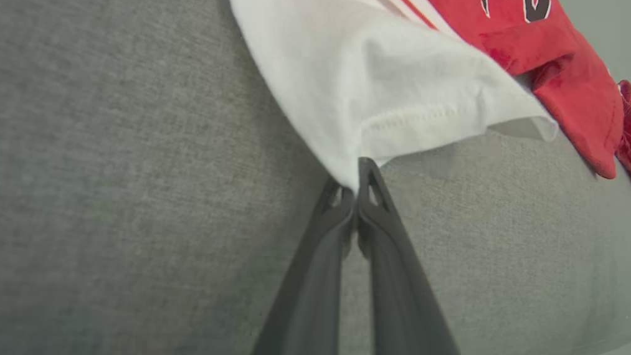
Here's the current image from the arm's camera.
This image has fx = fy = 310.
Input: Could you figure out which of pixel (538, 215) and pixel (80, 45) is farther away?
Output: Pixel (538, 215), by depth.
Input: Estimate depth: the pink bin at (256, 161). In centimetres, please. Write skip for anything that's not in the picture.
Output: skip
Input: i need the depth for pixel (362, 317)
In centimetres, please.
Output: The camera is 11.4 cm from pixel (362, 317).
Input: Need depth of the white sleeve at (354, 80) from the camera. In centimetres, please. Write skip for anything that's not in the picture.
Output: The depth is 9.5 cm.
